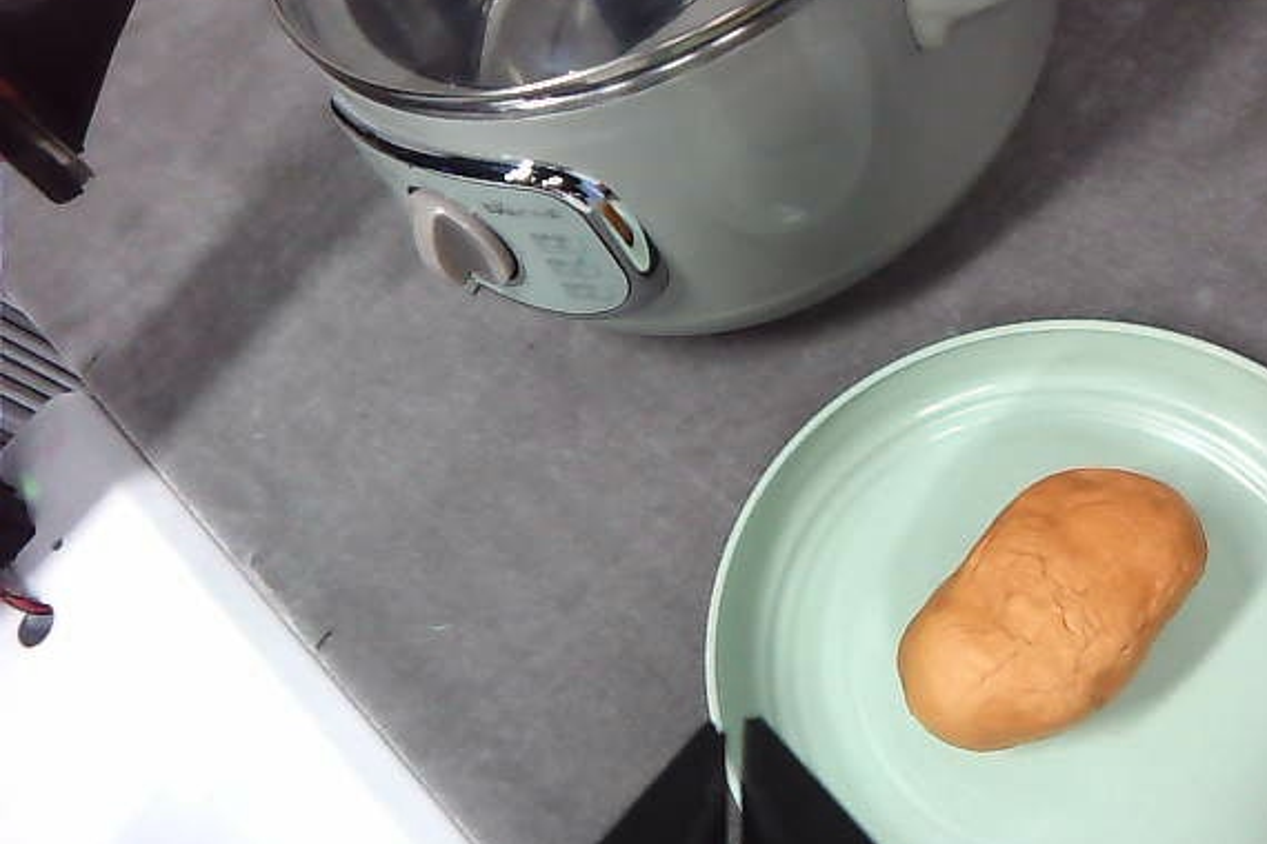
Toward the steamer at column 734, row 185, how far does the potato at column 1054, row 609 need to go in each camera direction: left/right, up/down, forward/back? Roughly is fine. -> 81 millimeters to the left, 118 millimeters up and 33 millimeters forward
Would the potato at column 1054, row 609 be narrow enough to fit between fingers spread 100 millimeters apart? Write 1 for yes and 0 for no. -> 1
